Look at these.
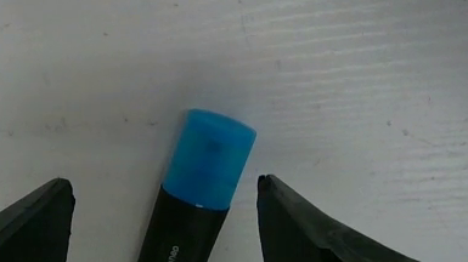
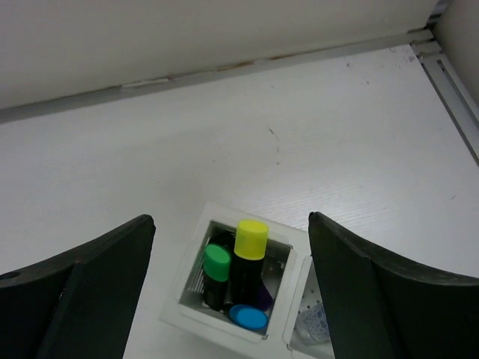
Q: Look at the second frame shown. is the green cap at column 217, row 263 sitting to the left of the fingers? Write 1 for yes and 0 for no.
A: 1
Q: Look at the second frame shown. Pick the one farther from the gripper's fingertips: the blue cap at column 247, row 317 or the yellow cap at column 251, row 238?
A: blue cap
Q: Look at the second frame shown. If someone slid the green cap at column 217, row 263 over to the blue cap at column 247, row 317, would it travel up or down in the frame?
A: down
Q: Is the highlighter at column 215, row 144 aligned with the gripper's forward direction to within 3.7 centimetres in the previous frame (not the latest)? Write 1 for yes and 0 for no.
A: 1
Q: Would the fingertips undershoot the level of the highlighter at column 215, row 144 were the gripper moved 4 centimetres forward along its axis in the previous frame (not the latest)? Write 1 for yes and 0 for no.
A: 0
